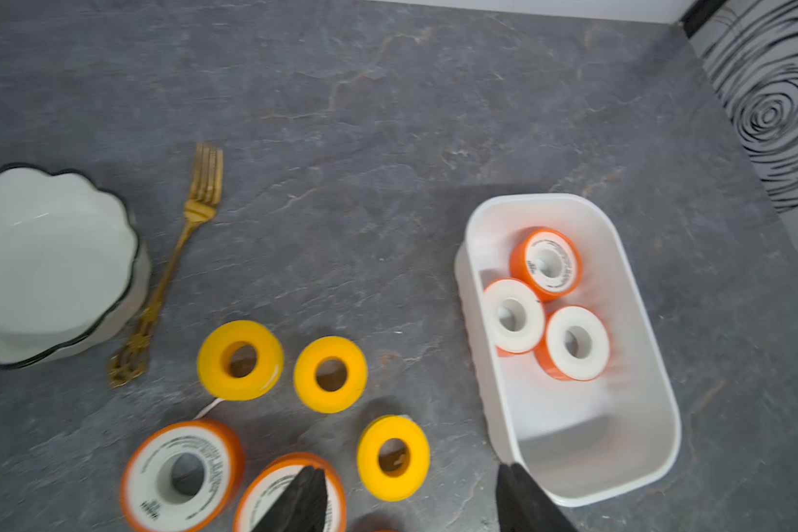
**Question:** I'm teleoperating. How do I nudge the gripper in its own frame to get to the orange-flanged sealing tape spool at (163, 513) in centimeters? Roughly is fine.
**Answer:** It needs 17 cm to the left, 14 cm down and 7 cm forward.

**Question:** Along the gripper's forward direction, how far do the fingertips have left to the scalloped bowl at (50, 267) in centimeters? Roughly is fine.
**Answer:** About 18 cm, forward only.

**Question:** Sideways, where's the scalloped bowl compared to the fingertips in centimeters? Roughly is fine.
**Answer:** From here, 28 cm to the left.

**Question:** Where's the gold fork at (130, 362) relative to the claw, left or right?
**Answer:** The answer is left.

